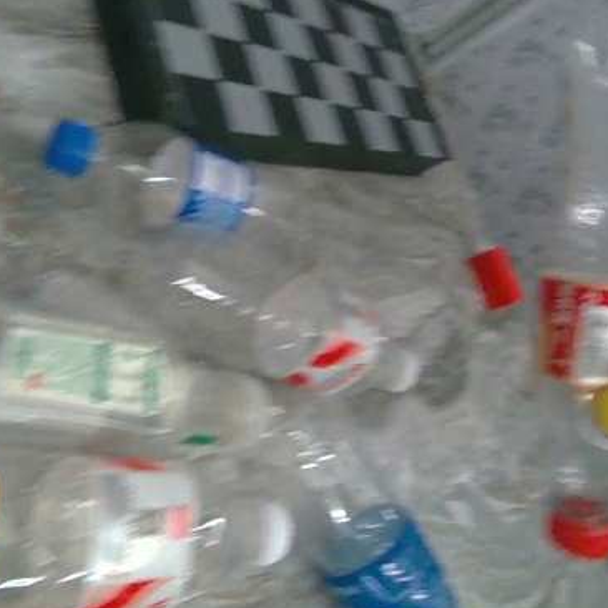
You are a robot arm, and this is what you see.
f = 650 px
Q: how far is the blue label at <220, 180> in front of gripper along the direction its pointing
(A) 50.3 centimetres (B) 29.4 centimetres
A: B
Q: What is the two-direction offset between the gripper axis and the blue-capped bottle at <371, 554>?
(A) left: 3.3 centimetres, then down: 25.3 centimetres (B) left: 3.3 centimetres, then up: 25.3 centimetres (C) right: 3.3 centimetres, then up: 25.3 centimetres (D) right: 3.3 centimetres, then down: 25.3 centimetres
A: D
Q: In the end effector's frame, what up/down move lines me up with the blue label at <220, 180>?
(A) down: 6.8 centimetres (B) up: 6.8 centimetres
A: A
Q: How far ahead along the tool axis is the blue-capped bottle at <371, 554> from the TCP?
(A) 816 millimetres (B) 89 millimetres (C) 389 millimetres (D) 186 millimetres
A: D
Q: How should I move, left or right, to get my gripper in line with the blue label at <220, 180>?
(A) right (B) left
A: B
